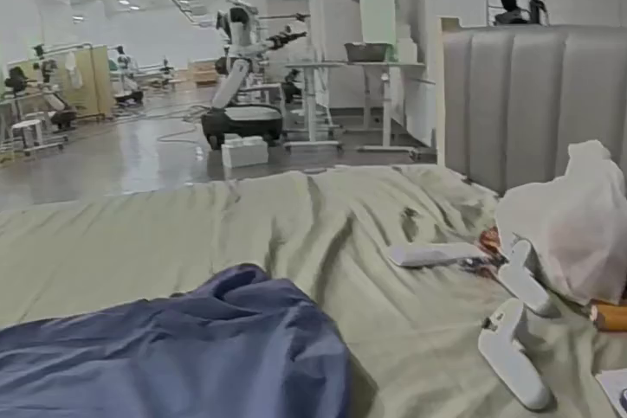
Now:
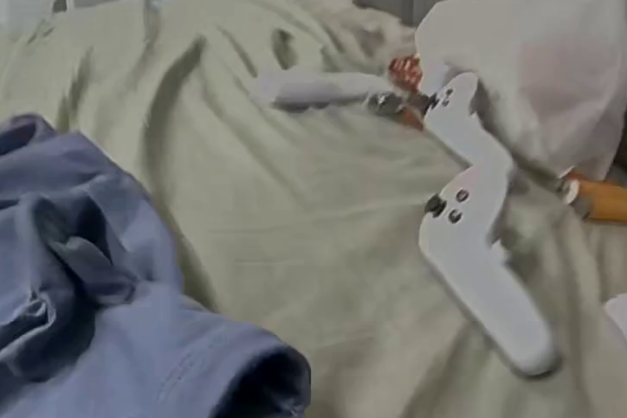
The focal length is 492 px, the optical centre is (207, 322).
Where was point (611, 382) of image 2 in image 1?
[587, 416]
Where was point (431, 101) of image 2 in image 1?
[503, 260]
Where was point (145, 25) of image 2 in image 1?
[311, 200]
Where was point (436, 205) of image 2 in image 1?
[487, 323]
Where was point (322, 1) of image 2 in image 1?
[440, 177]
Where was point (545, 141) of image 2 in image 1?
[569, 282]
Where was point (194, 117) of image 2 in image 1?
[349, 272]
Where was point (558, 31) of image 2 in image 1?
[575, 207]
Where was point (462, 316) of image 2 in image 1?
[496, 380]
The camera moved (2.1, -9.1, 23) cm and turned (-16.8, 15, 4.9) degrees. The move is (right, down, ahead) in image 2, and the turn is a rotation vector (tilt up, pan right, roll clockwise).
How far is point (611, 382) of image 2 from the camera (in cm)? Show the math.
In image 1: (587, 416)
Lens distortion: too large to triangulate
Depth by eye ≈ 20.8 cm
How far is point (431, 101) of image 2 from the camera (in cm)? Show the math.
In image 1: (503, 260)
Lens distortion: too large to triangulate
Depth by eye ≈ 40.3 cm
